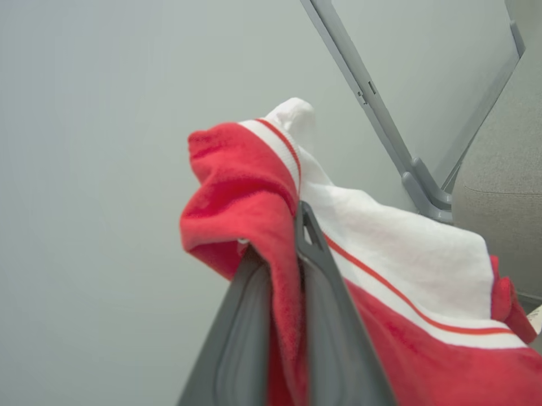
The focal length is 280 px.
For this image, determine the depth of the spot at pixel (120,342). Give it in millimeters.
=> Roughly 441 mm.
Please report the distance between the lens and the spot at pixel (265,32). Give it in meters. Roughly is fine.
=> Roughly 0.54 m.
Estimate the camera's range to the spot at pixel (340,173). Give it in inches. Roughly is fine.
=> Roughly 26 in.
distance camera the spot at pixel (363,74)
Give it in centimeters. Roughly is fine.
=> Roughly 68 cm.
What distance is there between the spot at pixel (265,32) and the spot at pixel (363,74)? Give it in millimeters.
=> Roughly 286 mm.
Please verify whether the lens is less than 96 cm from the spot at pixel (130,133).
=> Yes.
